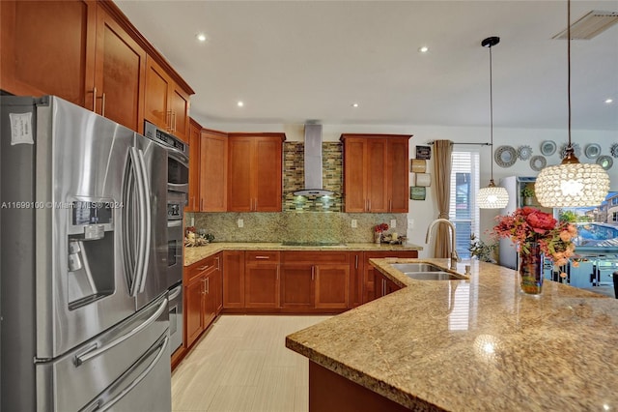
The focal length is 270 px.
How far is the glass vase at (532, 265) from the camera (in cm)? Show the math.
Opposite edges: (531, 242), (531, 294)
Real span ≈ 29.1 cm
Apparent span = 294 - 242 = 52 px
Depth = focal length * real span / apparent span = 270 * 29.1 / 52 = 151.1 cm
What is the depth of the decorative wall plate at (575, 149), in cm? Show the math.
Opposite edges: (558, 151), (580, 151)
Real span ≈ 35.5 cm
Apparent span = 580 - 558 = 22 px
Depth = focal length * real span / apparent span = 270 * 35.5 / 22 = 435.7 cm
